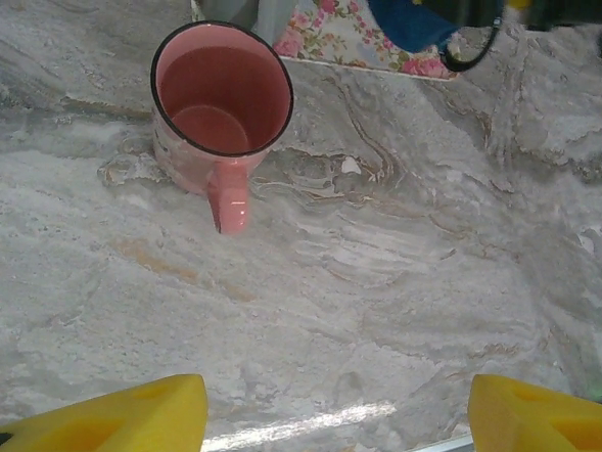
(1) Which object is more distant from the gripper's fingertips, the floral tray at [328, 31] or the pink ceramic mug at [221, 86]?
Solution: The floral tray
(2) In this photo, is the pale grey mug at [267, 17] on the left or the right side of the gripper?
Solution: Left
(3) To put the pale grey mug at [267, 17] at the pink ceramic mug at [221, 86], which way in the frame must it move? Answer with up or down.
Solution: Down
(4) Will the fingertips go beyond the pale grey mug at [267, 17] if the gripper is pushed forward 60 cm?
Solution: Yes
